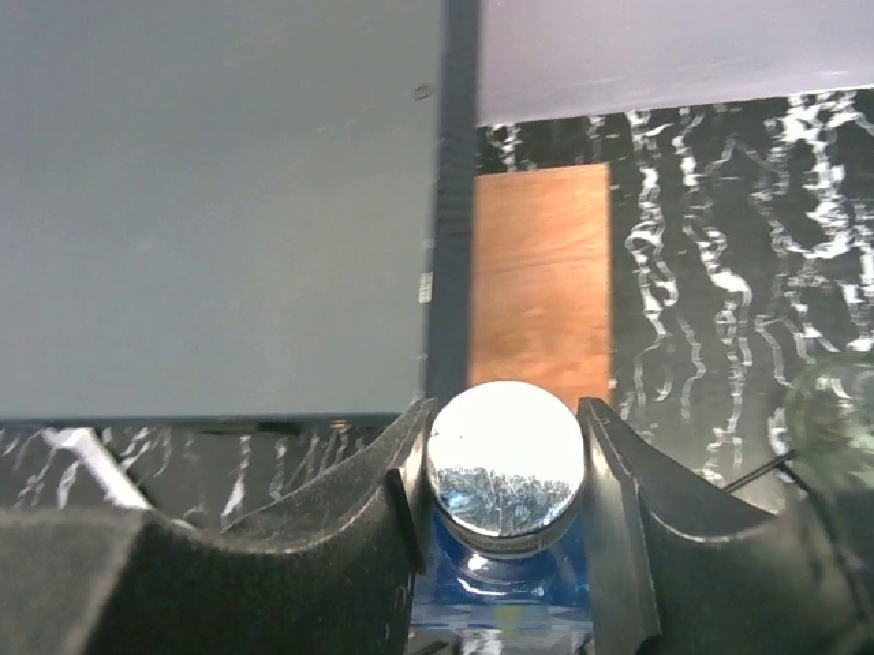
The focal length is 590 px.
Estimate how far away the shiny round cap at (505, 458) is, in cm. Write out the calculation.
Actual size ≈ 3.5 cm
Opposite edges: (496, 383), (517, 556)
Size in the image = sqrt((517 - 496)^2 + (556 - 383)^2) = 174 px
Distance = focal length * actual size / size in the image = 590 * 3.5 / 174 = 11.9 cm
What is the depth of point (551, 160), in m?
0.536
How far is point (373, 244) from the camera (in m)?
0.170
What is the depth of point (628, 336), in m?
0.462
